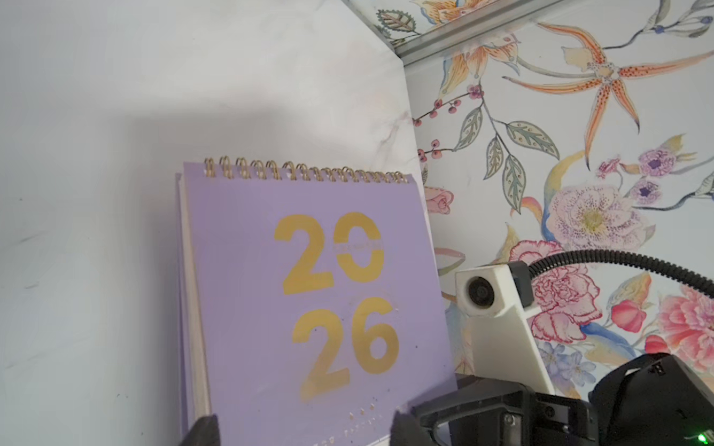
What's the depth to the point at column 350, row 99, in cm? Around 40.4 cm.
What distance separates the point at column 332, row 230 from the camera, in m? I'd estimate 0.180 m.
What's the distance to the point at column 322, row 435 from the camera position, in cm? It's 15.2 cm away.
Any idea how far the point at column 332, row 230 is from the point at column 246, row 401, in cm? My estimate is 8.3 cm.
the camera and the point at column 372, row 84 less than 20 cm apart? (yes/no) No
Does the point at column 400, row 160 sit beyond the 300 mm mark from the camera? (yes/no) Yes
